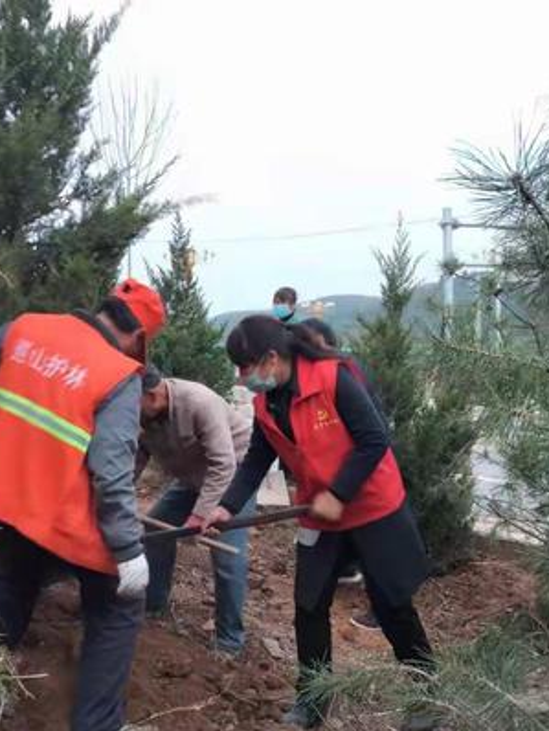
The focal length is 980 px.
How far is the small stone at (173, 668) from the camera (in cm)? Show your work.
Edges: (158, 669), (192, 669)
Physical span ≈ 14.6 cm
Span in the image = 192 - 158 = 34 px
Depth = focal length * physical span / span in the image = 980 * 14.6 / 34 = 420.8 cm
